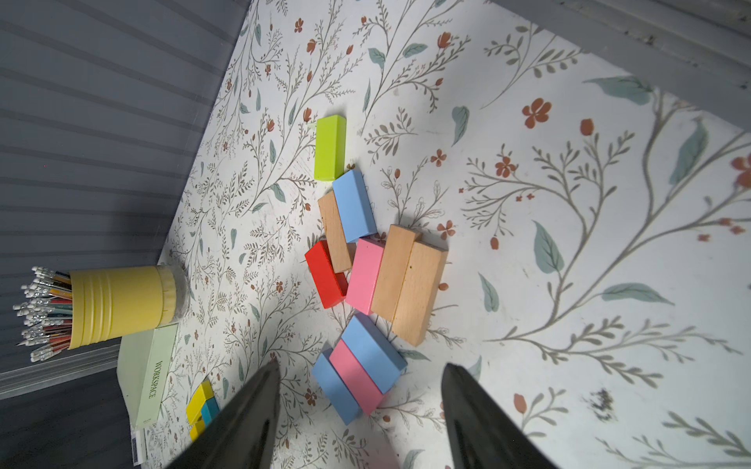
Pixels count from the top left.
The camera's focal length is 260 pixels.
To point right at the crosswise yellow block at pixel [329, 126], I need to shift 38mm left and 57mm up.
Ignoring sideways offset, the pink block at pixel [366, 393] is ahead of the fingertips along the gripper's axis by 88mm.
The forward offset of the crosswise yellow block at pixel [329, 126] from the gripper's fingertips along the approach axis is 219mm.
For the arm to point straight at the pink block at pixel [366, 393], its up/down shift in the gripper's own frame is 142mm down.
